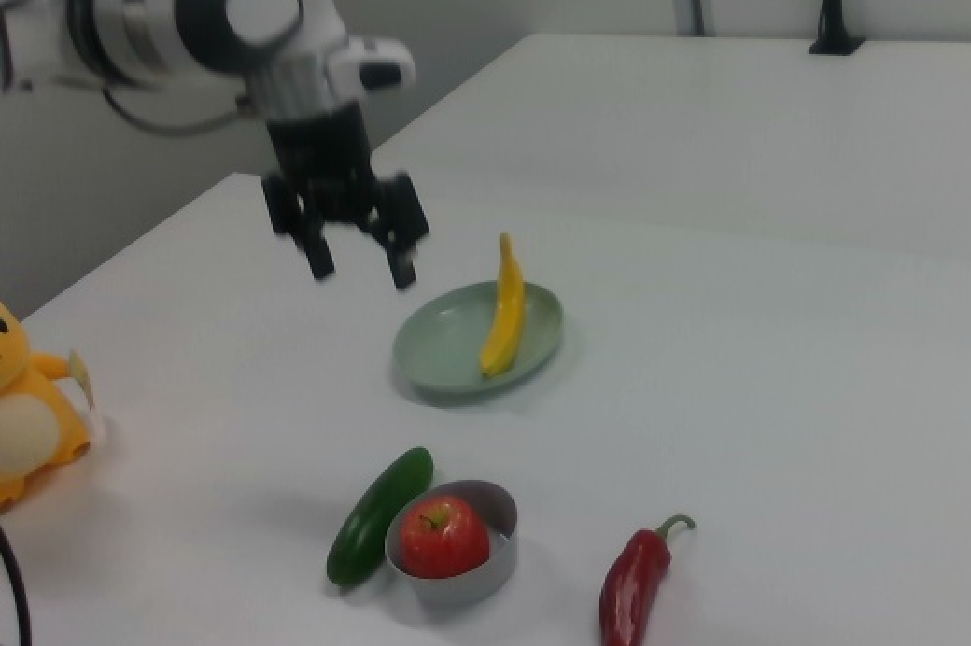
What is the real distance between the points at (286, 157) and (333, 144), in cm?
4.1
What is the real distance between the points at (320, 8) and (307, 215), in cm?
18.5
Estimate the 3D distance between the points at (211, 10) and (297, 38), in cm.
10.2
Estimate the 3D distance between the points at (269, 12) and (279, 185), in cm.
21.6
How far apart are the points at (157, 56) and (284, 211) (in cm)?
23.7
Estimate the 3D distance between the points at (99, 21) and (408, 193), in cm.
26.2
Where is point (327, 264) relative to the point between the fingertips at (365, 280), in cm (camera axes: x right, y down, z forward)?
-3.7, -1.5, 1.9
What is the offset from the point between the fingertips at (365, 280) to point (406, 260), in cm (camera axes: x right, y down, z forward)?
4.3, -1.7, -4.3
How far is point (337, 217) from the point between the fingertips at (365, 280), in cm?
7.0
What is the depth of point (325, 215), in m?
0.957
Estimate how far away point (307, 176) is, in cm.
90.5
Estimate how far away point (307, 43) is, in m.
0.854
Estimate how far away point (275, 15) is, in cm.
79.1
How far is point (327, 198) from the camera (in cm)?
94.4
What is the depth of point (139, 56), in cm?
77.2
